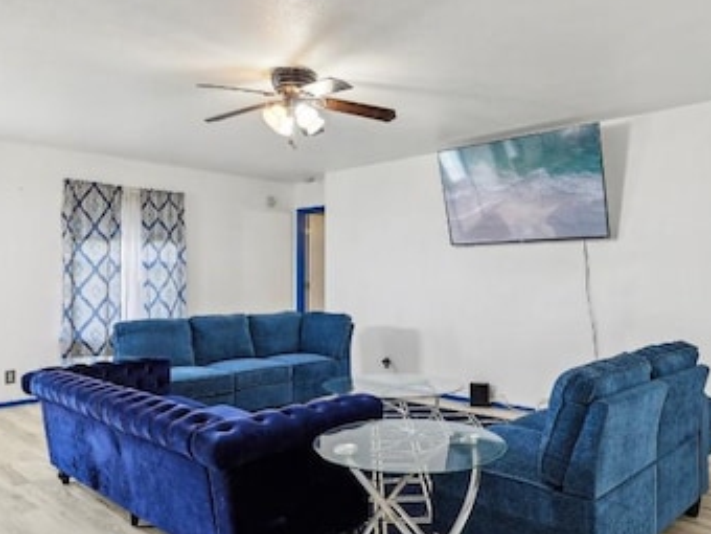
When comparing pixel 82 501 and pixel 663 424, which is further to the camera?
pixel 82 501

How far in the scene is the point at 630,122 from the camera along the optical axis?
4.52 metres

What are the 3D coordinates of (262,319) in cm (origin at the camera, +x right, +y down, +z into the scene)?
(-89, 52, 597)

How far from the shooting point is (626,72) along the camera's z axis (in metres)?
3.56

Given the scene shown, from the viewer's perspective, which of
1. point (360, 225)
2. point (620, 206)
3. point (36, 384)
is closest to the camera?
point (36, 384)

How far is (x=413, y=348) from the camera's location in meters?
6.14

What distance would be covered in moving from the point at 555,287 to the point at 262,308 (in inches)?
158

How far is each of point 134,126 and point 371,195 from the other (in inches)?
98.9

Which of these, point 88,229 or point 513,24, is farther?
point 88,229

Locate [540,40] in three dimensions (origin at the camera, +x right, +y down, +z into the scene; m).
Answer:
(1.00, -1.21, 3.13)

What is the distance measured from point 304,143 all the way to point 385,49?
2470mm

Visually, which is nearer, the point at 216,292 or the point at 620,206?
the point at 620,206

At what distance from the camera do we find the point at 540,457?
7.17ft

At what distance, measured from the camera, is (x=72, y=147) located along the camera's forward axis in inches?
236

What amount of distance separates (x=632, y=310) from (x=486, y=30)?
104 inches

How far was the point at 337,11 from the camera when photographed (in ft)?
9.32

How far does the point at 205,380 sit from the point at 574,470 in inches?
133

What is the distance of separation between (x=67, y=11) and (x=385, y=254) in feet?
13.2

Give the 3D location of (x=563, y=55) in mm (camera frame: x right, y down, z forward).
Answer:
(1197, -1205, 3322)

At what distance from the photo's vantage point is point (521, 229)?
5.11 meters

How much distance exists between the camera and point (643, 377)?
2352mm

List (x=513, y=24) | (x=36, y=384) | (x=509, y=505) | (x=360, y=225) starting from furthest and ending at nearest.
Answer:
(x=360, y=225), (x=36, y=384), (x=513, y=24), (x=509, y=505)

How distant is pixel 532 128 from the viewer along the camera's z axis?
196 inches
